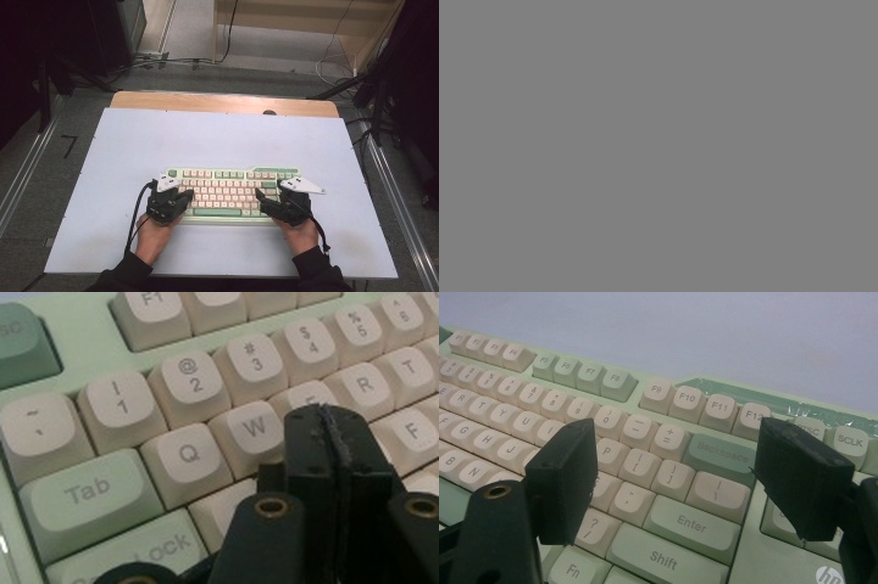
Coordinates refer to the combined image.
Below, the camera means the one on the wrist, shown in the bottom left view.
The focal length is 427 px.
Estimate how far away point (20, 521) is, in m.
0.092
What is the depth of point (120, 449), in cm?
10.3
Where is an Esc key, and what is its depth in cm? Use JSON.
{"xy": [9, 345], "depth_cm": 10.1}
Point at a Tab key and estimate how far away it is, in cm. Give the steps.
Pixel: (87, 491)
Edges: (72, 467), (104, 537)
Apparent span = √((104 - 72)² + (537 - 467)²) = 77 px
Physical span ≈ 1.7 cm
Depth = focal length × physical span / apparent span = 427 × 1.7 / 77 = 9.4 cm
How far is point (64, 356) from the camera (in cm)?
11.3
